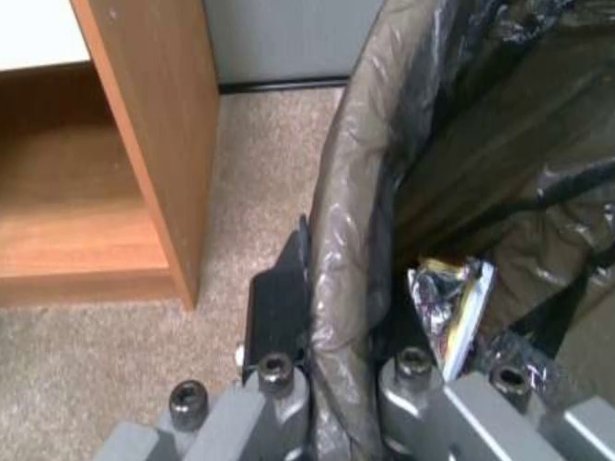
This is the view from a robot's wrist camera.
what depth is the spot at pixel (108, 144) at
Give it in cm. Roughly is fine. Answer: 57 centimetres
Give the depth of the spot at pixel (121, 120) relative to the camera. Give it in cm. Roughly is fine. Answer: 33 centimetres
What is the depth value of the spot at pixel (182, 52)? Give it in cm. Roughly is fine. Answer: 47 centimetres
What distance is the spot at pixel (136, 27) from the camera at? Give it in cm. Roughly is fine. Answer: 35 centimetres
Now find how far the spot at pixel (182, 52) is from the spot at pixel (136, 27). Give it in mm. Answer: 119 millimetres
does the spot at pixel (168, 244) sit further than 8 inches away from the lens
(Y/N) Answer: Y
